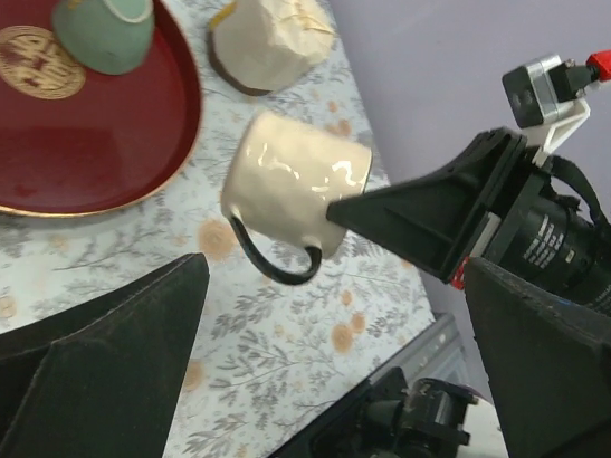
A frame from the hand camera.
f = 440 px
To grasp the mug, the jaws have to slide left.
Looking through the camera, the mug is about 11 inches away.
